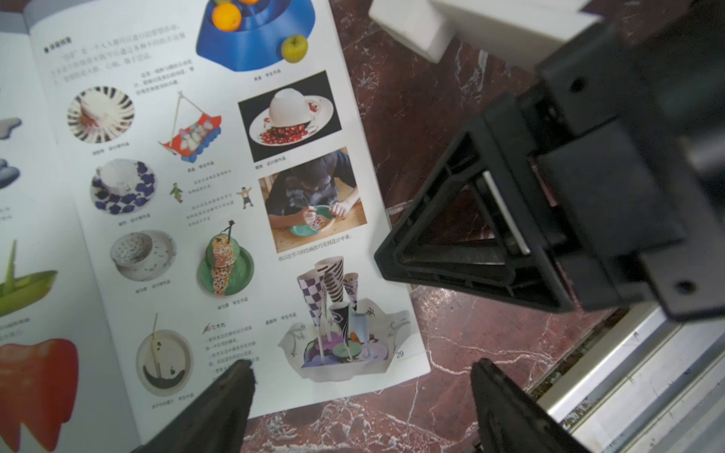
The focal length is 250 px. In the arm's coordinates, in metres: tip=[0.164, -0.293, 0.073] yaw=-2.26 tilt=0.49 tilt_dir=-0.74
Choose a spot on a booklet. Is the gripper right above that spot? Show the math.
Booklet: pixel (195, 227)
Spot straight below the gripper: (359, 316)
Error right in the image ≈ -0.100 m
Error up in the image ≈ 0.050 m
Image right, in the arm's axes = (cos(yaw), sin(yaw)) = (cos(-2.26), sin(-2.26)) = (-0.636, -0.772)
Image up, in the arm's axes = (-sin(yaw), cos(yaw)) = (0.772, -0.636)
Move = error right × image right + error up × image up = -0.100 × (-0.636, -0.772) + 0.050 × (0.772, -0.636) = (0.102, 0.045) m
Target = tip + move = (0.164, -0.293) + (0.102, 0.045) = (0.266, -0.248) m
Distance to move = √(0.102² + 0.045²) = 0.111 m
Lined up (within 0.02 m)? 0.111 ≥ 0.02, so no
